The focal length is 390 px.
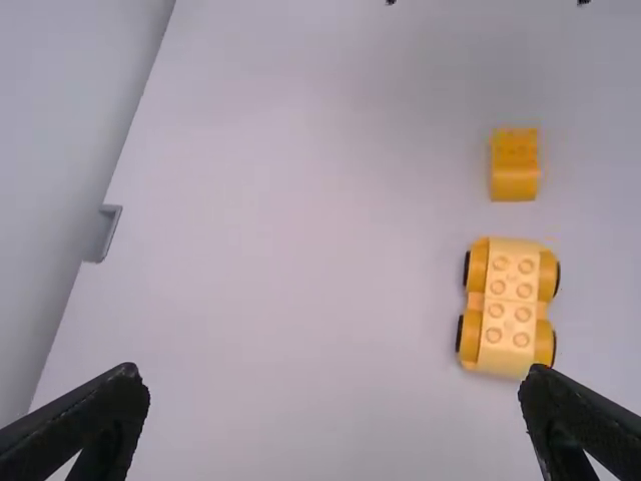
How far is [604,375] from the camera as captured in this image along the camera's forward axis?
255 millimetres

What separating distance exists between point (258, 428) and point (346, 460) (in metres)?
0.07

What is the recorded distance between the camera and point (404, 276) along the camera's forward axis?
1.025 feet

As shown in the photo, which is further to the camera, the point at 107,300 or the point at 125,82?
the point at 125,82

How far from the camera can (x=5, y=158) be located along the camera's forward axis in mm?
361

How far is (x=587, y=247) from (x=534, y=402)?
0.24 meters

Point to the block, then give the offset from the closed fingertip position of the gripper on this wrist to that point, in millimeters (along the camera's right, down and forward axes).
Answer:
(516, 165), offset (140, -93, 198)

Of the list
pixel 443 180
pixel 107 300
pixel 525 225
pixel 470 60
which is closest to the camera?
pixel 525 225

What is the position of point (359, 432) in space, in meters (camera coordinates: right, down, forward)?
(0.022, 0.138, 0.285)

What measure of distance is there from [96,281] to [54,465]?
1.261 feet

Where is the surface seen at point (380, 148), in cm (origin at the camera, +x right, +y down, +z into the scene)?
(4.6, -8.7, 35.5)

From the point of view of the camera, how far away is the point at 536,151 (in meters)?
0.29

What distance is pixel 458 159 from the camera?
0.33m

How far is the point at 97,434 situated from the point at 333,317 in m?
0.25

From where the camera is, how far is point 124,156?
0.45m

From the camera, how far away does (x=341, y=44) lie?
408 millimetres

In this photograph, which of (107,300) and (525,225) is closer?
(525,225)

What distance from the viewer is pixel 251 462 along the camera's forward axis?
11.75 inches
